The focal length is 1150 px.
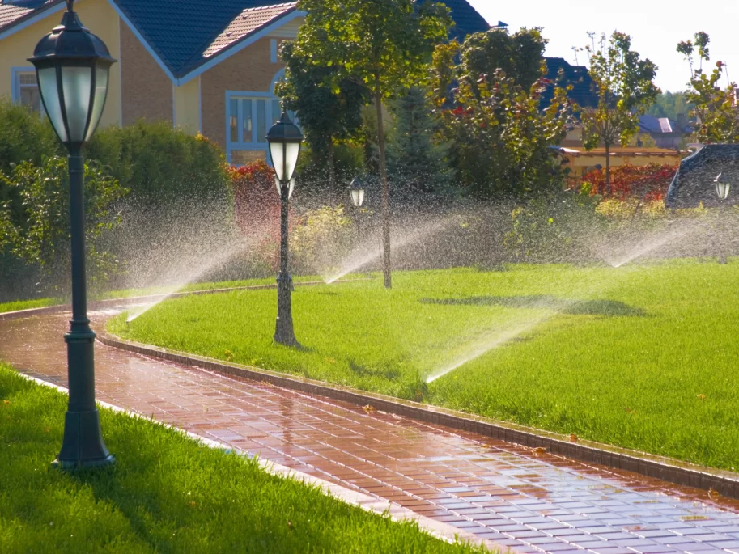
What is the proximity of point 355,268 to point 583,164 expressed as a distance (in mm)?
36959

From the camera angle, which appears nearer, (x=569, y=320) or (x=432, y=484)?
(x=432, y=484)

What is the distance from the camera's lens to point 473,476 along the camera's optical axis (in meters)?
7.20

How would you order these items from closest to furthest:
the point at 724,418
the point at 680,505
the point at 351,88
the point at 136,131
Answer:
the point at 680,505, the point at 724,418, the point at 136,131, the point at 351,88

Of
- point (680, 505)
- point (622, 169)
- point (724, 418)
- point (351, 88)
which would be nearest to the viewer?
point (680, 505)

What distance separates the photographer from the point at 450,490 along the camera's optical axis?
6.82 m

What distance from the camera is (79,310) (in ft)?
23.3

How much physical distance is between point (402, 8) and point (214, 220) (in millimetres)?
8816

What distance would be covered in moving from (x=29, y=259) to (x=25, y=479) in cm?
1488

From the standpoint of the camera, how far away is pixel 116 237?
22597 mm

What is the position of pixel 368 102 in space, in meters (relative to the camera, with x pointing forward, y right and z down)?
(30.21, -0.02, -4.60)

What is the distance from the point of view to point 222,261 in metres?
26.4

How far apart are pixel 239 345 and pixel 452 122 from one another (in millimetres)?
17684

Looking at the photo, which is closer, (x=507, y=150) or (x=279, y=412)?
(x=279, y=412)

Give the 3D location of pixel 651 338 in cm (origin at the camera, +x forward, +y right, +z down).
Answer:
(1246, 307, 67)

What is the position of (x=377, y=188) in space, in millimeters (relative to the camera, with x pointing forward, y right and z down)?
(30344, 215, -2356)

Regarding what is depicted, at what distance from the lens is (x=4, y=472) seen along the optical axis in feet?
22.5

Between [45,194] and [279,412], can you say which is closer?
[279,412]

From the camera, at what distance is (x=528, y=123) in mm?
27895

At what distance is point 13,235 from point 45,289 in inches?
56.7

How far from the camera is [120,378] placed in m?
11.5

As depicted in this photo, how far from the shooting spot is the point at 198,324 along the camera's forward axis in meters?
15.3

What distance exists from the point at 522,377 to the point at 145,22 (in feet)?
87.3
